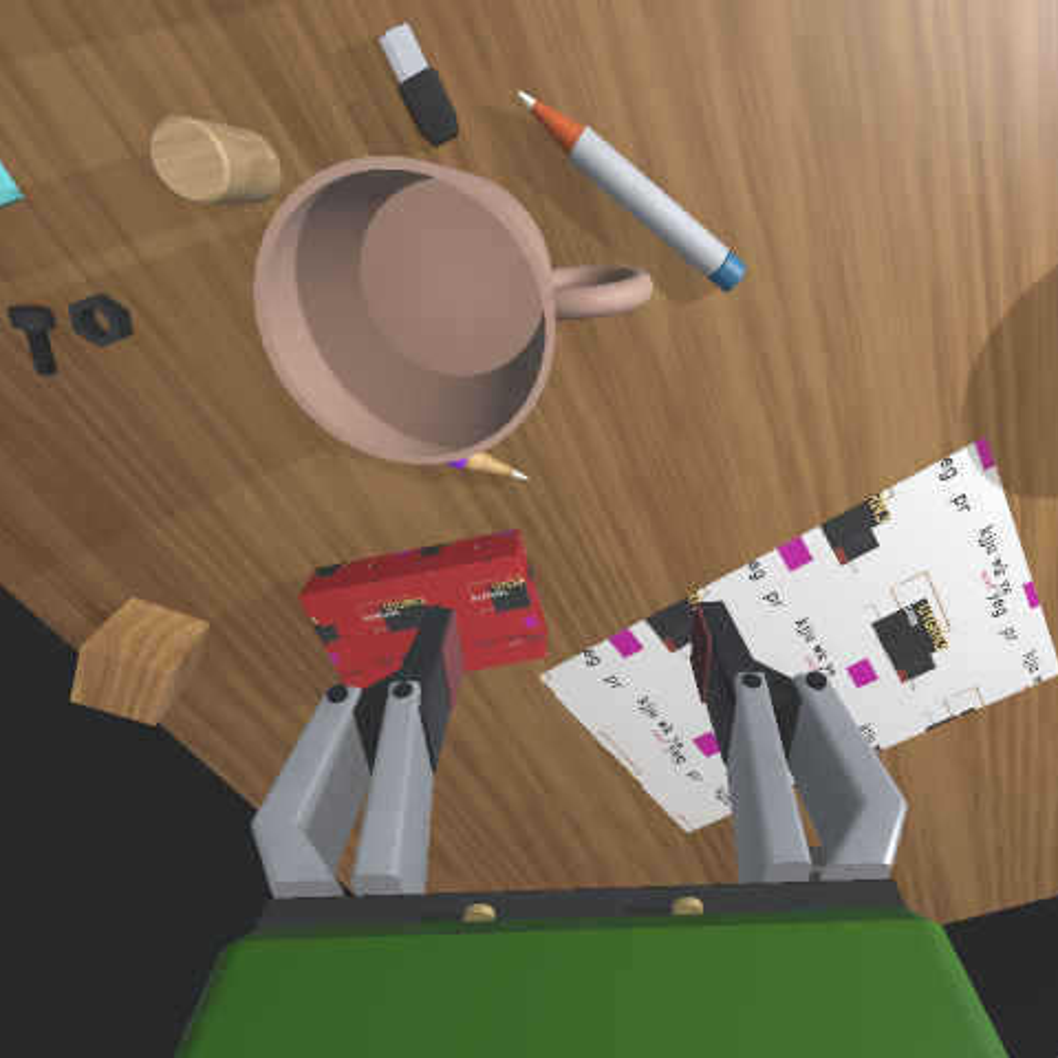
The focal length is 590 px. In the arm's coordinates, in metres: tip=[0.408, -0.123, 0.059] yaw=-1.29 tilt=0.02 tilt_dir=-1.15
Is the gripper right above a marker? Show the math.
Marker: at (640, 197)
Going straight down, the gripper lands at: (564, 439)
Error right in the picture ≈ 0.034 m
Error up in the picture ≈ 0.110 m
Picture right, in the arm's axes = (cos(yaw), sin(yaw)) = (cos(-1.29), sin(-1.29)) = (0.277, -0.961)
Picture up, in the arm's axes = (-sin(yaw), cos(yaw)) = (0.961, 0.277)
Move = error right * picture right + error up * picture up = 0.034 * (0.277, -0.961) + 0.110 * (0.961, 0.277) = (0.115, -0.002) m
New position = tip + move = (0.408, -0.123) + (0.115, -0.002) = (0.523, -0.125) m
Distance to move = sqrt(0.115^2 + (-0.002)^2) = 0.115 m
Lined up (within 0.02 m)? 0.115 >= 0.02, so no
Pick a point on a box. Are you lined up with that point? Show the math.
Box: at (406, 583)
Going straight down, the gripper lands at: (564, 439)
Error right in the picture ≈ -0.086 m
Error up in the picture ≈ -0.067 m
Picture right, in the arm's axes = (cos(yaw), sin(yaw)) = (cos(-1.29), sin(-1.29)) = (0.277, -0.961)
Picture up, in the arm's axes = (-sin(yaw), cos(yaw)) = (0.961, 0.277)
Move = error right * picture right + error up * picture up = -0.086 * (0.277, -0.961) + (-0.067) * (0.961, 0.277) = (-0.088, 0.064) m
New position = tip + move = (0.408, -0.123) + (-0.088, 0.064) = (0.320, -0.059) m
Distance to move = sqrt((-0.088)^2 + 0.064^2) = 0.109 m
Lined up (within 0.02 m)? 0.109 >= 0.02, so no
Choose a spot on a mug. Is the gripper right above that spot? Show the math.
Mug: at (419, 307)
Going straight down, the gripper lands at: (564, 439)
Error right in the picture ≈ -0.065 m
Error up in the picture ≈ 0.068 m
Picture right, in the arm's axes = (cos(yaw), sin(yaw)) = (cos(-1.29), sin(-1.29)) = (0.277, -0.961)
Picture up, in the arm's axes = (-sin(yaw), cos(yaw)) = (0.961, 0.277)
Move = error right * picture right + error up * picture up = -0.065 * (0.277, -0.961) + 0.068 * (0.961, 0.277) = (0.047, 0.081) m
New position = tip + move = (0.408, -0.123) + (0.047, 0.081) = (0.455, -0.042) m
Distance to move = sqrt(0.047^2 + 0.081^2) = 0.094 m
Lined up (within 0.02 m)? 0.094 >= 0.02, so no
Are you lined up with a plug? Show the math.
Plug: at (419, 87)
Going straight down, the gripper lands at: (564, 439)
Error right in the picture ≈ -0.051 m
Error up in the picture ≈ 0.148 m
Picture right, in the arm's axes = (cos(yaw), sin(yaw)) = (cos(-1.29), sin(-1.29)) = (0.277, -0.961)
Picture up, in the arm's axes = (-sin(yaw), cos(yaw)) = (0.961, 0.277)
Move = error right * picture right + error up * picture up = -0.051 * (0.277, -0.961) + 0.148 * (0.961, 0.277) = (0.128, 0.090) m
New position = tip + move = (0.408, -0.123) + (0.128, 0.090) = (0.536, -0.033) m
Distance to move = sqrt(0.128^2 + 0.090^2) = 0.156 m
Lined up (within 0.02 m)? 0.156 >= 0.02, so no
